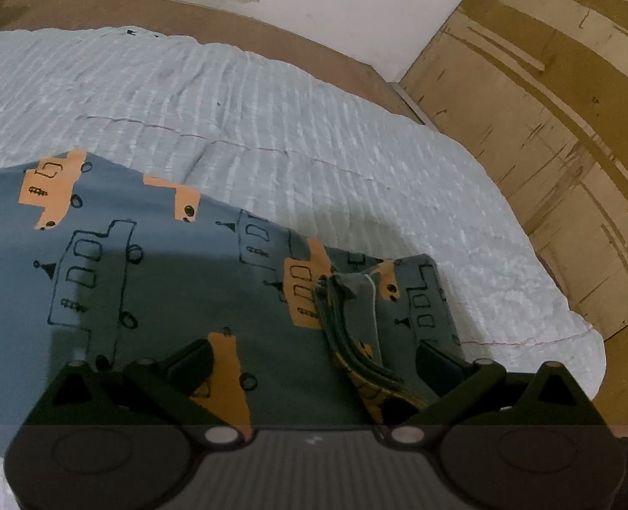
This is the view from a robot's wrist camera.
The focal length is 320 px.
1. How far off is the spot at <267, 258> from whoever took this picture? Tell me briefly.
Estimated at 21.2cm.
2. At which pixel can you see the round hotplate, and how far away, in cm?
This image doesn't seem to have a round hotplate in it.
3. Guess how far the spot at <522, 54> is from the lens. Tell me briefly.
73.9cm or so.
